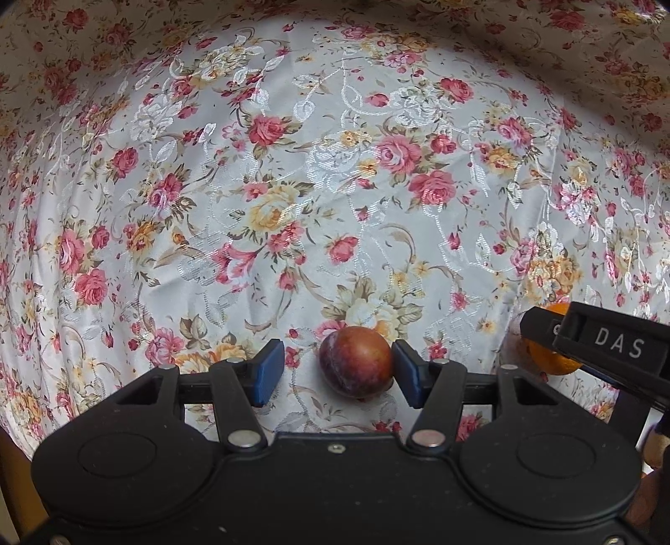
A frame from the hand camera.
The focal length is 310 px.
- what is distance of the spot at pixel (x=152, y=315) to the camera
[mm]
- Estimated at 160 millimeters.
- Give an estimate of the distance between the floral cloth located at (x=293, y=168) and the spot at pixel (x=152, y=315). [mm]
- I get 121 millimeters.
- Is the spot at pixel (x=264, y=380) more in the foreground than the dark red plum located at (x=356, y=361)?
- yep
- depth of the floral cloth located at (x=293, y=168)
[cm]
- Maybe 17.6 centimeters.
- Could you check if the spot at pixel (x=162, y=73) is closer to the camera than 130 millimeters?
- nope
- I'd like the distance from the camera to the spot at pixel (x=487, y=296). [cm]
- Around 17.4 centimeters.
